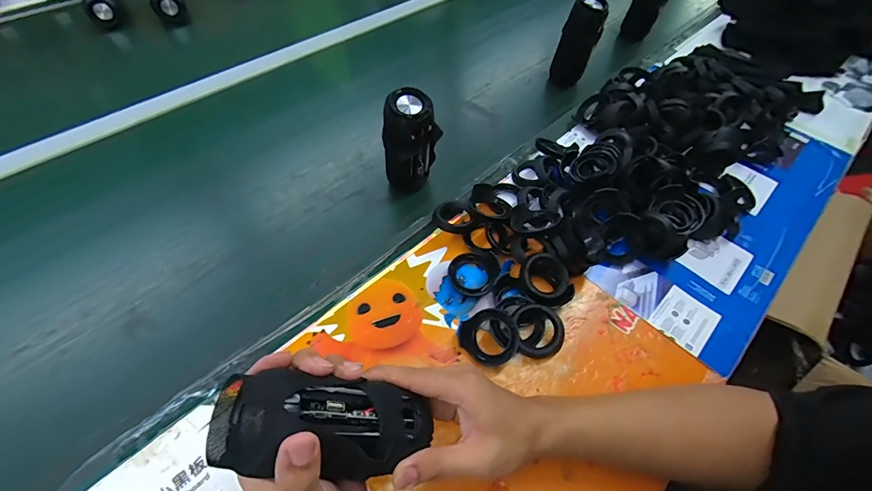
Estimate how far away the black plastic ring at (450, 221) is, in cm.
51.7
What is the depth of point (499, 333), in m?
0.43
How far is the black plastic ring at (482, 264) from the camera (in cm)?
49.6
